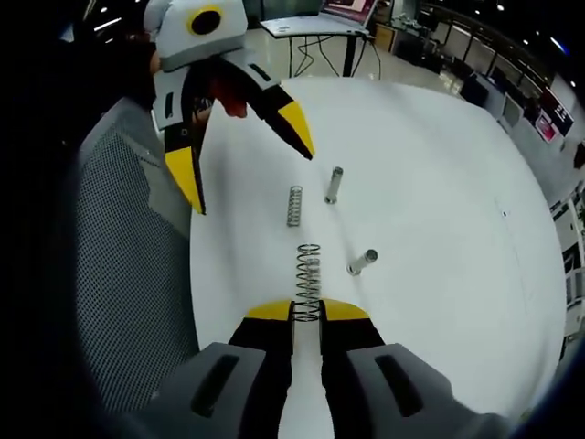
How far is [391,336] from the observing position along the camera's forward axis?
6.62 inches

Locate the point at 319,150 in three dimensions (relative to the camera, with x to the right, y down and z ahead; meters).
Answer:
(0.032, -0.106, 0.291)

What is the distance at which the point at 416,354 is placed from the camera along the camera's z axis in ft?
0.50

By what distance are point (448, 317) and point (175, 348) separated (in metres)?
0.34

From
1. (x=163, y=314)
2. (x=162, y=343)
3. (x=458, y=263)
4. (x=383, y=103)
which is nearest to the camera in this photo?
(x=162, y=343)

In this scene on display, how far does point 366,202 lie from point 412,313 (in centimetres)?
15.5

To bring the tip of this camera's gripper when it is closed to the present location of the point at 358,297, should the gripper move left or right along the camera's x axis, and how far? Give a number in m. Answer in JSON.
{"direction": "right", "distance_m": 0.061}

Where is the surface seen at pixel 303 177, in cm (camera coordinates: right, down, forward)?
(0.7, -5.6, 26.6)

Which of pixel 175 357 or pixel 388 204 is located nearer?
pixel 175 357

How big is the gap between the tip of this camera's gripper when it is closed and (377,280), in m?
0.11

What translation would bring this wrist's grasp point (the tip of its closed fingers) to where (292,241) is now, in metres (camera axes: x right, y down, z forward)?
(-0.012, -0.034, 0.097)

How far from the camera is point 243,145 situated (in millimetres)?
300

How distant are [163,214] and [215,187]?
87mm

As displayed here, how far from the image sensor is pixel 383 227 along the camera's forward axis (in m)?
0.23

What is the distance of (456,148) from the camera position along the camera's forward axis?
31.6 centimetres

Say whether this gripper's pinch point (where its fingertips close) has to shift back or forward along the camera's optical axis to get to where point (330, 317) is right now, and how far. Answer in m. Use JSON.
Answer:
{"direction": "back", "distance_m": 0.040}

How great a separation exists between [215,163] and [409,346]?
0.38 m

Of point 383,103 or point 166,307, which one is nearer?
point 166,307

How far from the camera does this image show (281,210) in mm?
242

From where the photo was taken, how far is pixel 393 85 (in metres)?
0.43

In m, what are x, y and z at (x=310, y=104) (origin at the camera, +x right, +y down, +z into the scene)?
(0.024, -0.237, 0.357)

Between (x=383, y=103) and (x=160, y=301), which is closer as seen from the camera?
(x=160, y=301)

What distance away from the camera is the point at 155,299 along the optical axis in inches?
6.56

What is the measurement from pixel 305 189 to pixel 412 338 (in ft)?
0.77

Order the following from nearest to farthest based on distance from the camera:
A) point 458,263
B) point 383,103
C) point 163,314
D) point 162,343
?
point 162,343 → point 163,314 → point 458,263 → point 383,103

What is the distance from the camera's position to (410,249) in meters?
0.22

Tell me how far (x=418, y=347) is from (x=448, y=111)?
0.62 metres
